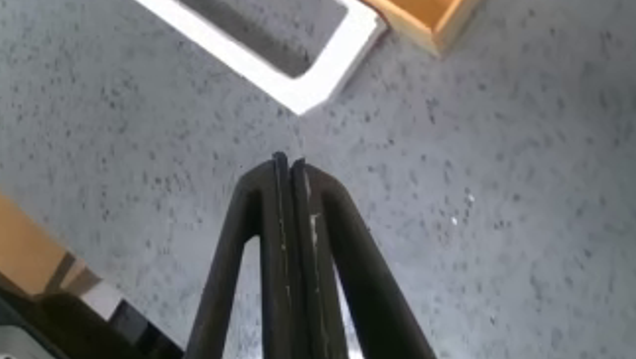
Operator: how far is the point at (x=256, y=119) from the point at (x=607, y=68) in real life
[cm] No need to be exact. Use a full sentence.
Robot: Measured in 3D, the distance from the point at (x=607, y=68) to the point at (x=256, y=119) is 17 cm.
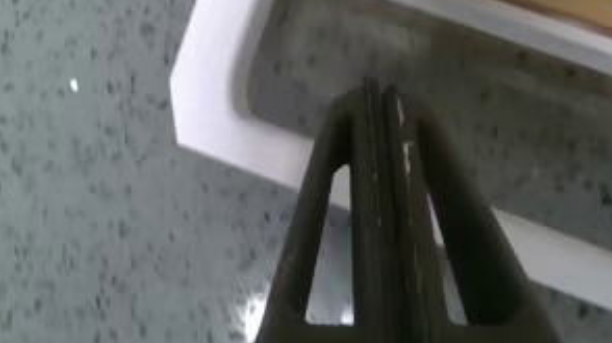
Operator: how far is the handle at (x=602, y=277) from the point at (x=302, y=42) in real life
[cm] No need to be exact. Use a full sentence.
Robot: Measured in 3D, the distance from the point at (x=302, y=42) to the handle at (x=602, y=277) is 10 cm.
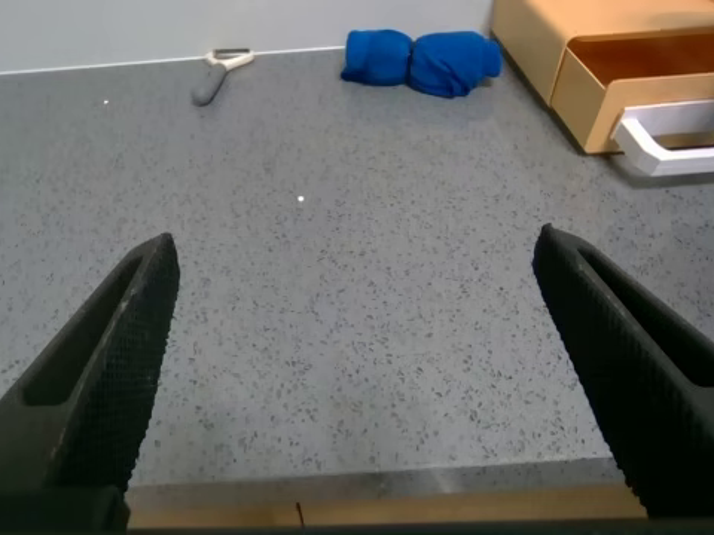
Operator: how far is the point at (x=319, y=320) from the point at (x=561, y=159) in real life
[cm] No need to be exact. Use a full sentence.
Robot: Measured in 3D, the distance from the point at (x=561, y=159) to the point at (x=319, y=320) is 28 cm.
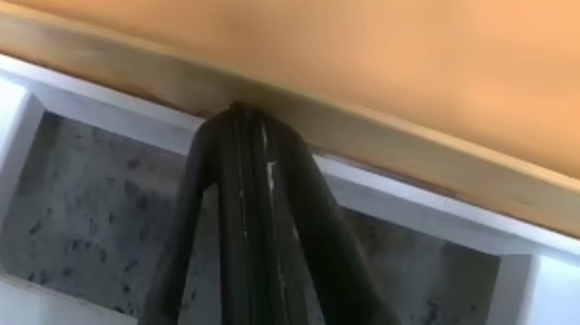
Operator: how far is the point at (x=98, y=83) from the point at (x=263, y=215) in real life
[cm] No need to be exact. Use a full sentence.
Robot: Measured in 3D, the distance from the point at (x=263, y=215) to the point at (x=98, y=83) is 6 cm.
